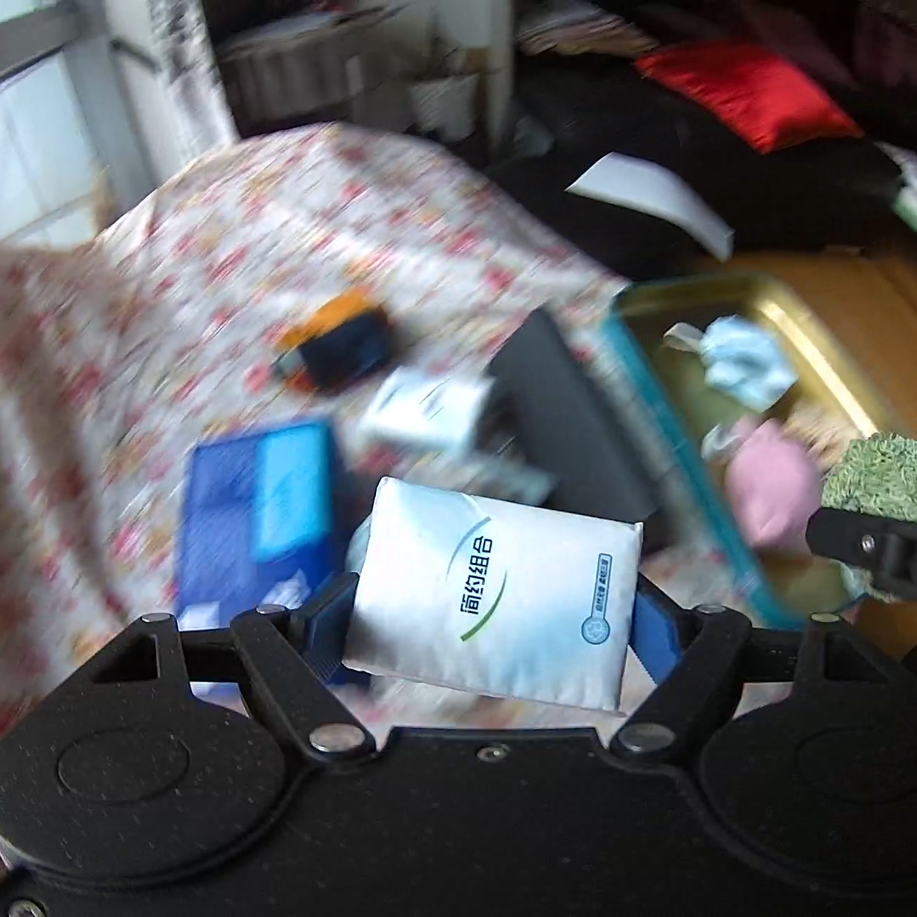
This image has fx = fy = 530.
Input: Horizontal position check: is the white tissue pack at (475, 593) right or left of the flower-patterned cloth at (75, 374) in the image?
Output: right
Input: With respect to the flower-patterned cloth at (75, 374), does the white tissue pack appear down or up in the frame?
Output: down
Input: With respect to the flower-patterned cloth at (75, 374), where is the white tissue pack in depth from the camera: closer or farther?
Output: closer
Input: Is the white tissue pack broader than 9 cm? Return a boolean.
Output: false
